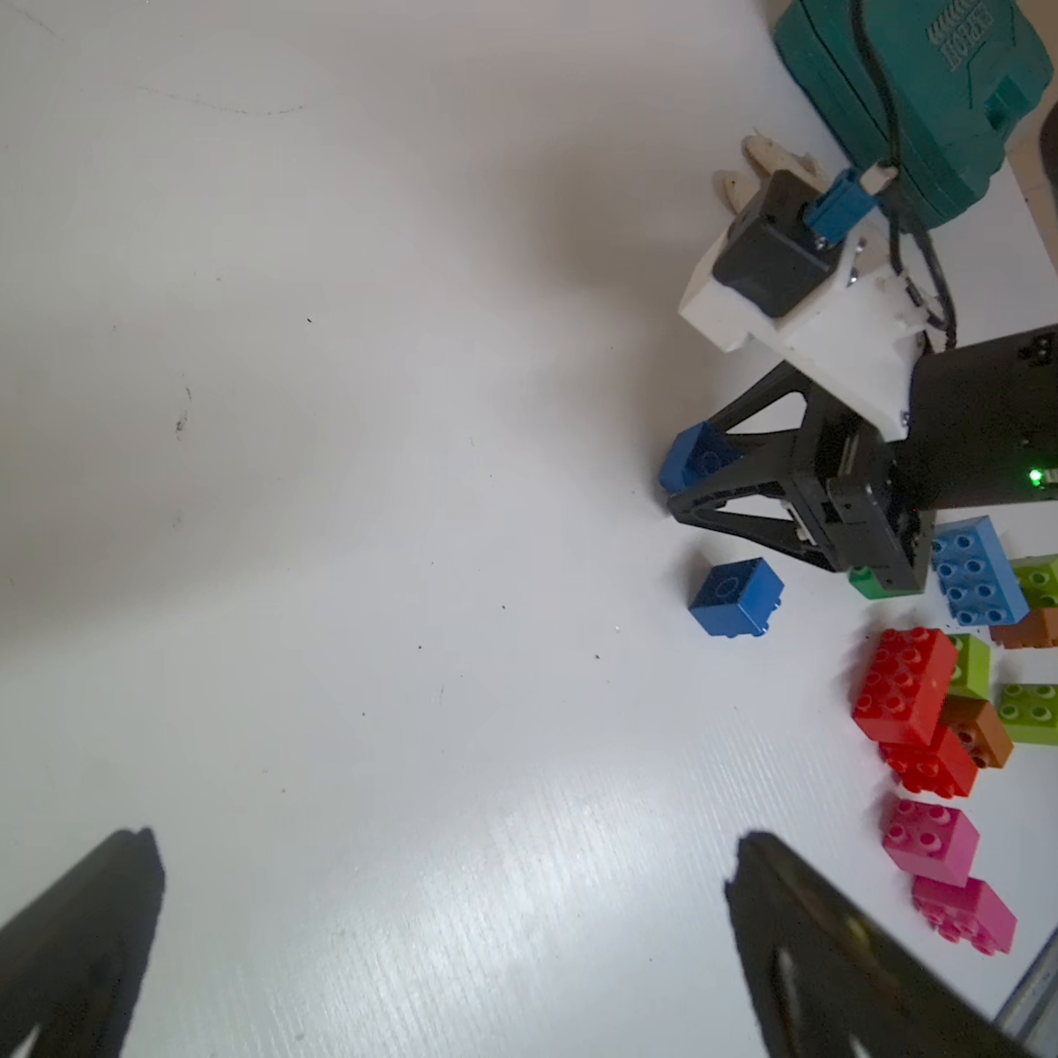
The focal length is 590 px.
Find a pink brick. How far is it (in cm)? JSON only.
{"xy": [927, 839], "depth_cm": 31.7}
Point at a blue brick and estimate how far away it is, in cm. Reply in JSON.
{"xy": [968, 560], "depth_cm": 38.1}
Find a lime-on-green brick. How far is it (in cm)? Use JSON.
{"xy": [1039, 711], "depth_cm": 37.9}
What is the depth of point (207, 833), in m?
0.209
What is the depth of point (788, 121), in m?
0.438
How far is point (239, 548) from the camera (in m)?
0.231
